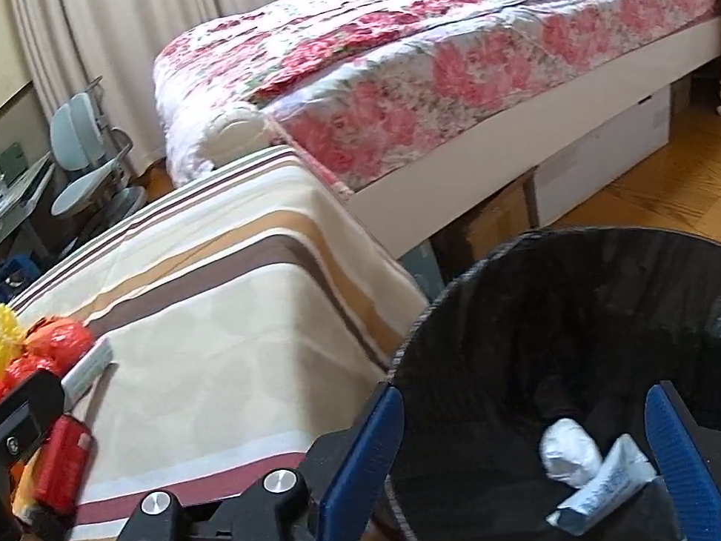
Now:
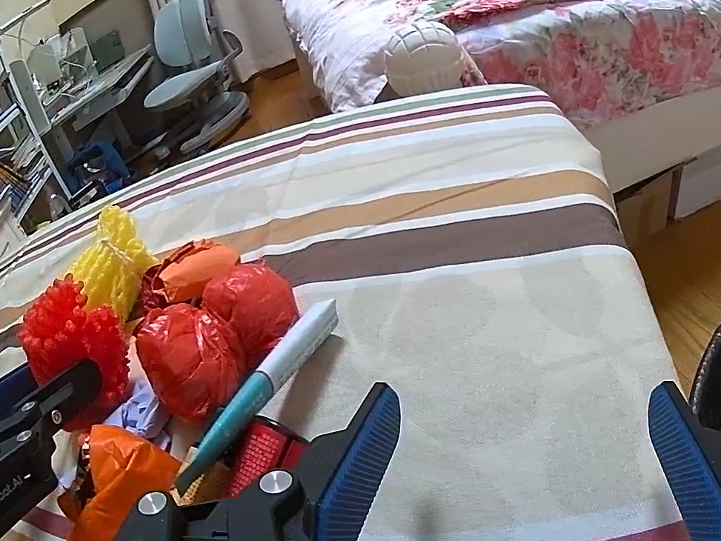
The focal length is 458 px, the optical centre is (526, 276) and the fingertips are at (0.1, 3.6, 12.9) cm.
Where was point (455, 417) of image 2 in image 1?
[158, 399]
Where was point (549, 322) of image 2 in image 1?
[220, 328]
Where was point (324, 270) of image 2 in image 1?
[118, 321]
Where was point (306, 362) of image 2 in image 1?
[97, 383]
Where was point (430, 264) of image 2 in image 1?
[172, 303]
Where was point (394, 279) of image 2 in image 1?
[150, 318]
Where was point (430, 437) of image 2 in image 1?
[144, 414]
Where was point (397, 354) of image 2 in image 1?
[141, 366]
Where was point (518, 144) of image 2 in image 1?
[248, 201]
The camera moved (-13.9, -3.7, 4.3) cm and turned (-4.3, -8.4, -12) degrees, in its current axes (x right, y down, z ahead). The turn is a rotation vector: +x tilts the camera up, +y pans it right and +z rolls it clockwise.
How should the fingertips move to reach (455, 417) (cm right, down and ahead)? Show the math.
In image 1: (158, 399)
Lens distortion: too large to triangulate
Depth by eye ≈ 15.1 cm
Right of the camera ≈ -2.4 cm
Down from the camera ≈ 4.9 cm
From the fingertips = (right, down, depth) - fingertips = (-2.4, 4.9, 15.1) - (0.1, 3.6, 12.9) = (-2.5, 1.3, 2.2) cm
If I closed now, would that point be between the fingertips? no
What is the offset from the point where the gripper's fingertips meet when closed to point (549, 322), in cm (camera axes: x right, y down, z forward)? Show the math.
In image 1: (220, 328)
Lens distortion: too large to triangulate
Depth by eye ≈ 17.8 cm
Right of the camera = (x - centre x) × depth / focal length = (549 - 526) × 17.8 / 458 = 0.9 cm
Down from the camera = (y - centre y) × depth / focal length = (322 - 276) × 17.8 / 458 = 1.8 cm
From the fingertips = (right, down, depth) - fingertips = (0.9, 1.8, 17.8) - (0.1, 3.6, 12.9) = (0.8, -1.8, 4.9) cm
If I closed now, would that point be between the fingertips? no
